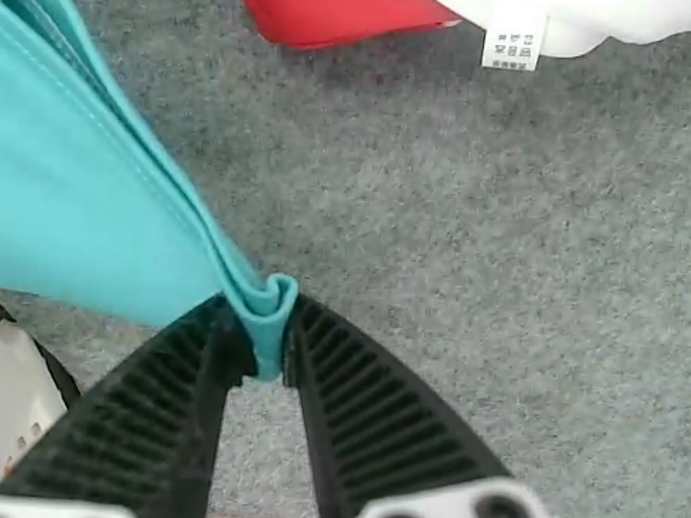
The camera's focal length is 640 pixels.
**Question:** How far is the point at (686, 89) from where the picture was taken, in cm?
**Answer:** I'd say 23.5 cm.

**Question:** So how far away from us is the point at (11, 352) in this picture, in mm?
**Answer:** It's 230 mm away.

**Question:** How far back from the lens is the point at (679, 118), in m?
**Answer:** About 0.239 m from the camera.

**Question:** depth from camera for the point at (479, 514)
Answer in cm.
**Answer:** 8.0 cm.

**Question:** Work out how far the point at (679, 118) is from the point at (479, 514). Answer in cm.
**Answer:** Close to 20.7 cm.

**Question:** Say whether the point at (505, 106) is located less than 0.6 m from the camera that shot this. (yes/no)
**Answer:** Yes

